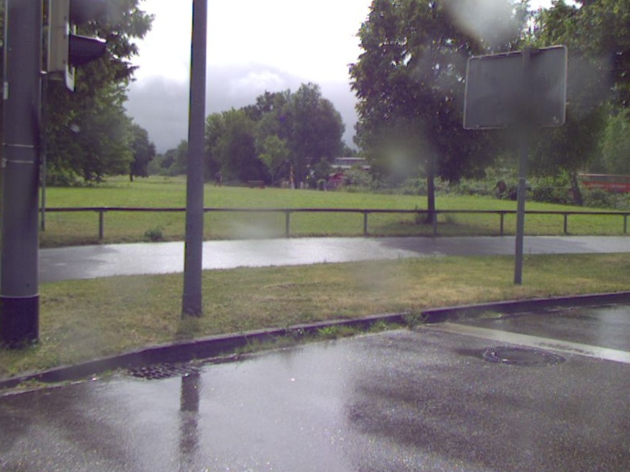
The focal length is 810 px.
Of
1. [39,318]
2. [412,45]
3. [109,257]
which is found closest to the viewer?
[39,318]

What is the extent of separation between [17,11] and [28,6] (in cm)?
10

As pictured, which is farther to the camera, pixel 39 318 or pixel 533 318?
pixel 533 318

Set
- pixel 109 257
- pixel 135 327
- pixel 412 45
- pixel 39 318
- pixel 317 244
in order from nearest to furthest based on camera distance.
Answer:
pixel 135 327 → pixel 39 318 → pixel 109 257 → pixel 317 244 → pixel 412 45

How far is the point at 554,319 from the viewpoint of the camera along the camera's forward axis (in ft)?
30.9

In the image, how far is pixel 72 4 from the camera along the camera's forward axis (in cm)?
682

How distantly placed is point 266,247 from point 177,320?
327 inches

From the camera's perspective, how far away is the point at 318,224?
858 inches

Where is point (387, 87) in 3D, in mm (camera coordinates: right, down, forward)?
(1969, -3935, 22148)

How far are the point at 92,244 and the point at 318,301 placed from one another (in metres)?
7.58

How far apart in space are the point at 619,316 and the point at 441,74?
12.9 m

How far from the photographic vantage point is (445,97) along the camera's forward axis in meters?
21.9

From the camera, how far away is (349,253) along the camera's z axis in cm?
1559

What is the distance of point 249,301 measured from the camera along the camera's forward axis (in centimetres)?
922

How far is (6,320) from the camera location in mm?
6856

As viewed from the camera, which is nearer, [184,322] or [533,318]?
[184,322]

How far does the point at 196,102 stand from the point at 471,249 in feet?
34.1

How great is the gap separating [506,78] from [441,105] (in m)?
9.85

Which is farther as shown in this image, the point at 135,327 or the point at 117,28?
the point at 117,28

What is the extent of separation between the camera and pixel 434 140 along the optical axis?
2287cm

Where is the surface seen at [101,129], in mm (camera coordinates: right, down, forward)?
(-11560, -5516, 42906)

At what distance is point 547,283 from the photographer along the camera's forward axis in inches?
468

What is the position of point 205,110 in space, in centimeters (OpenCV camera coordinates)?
(-116, -127, 843)
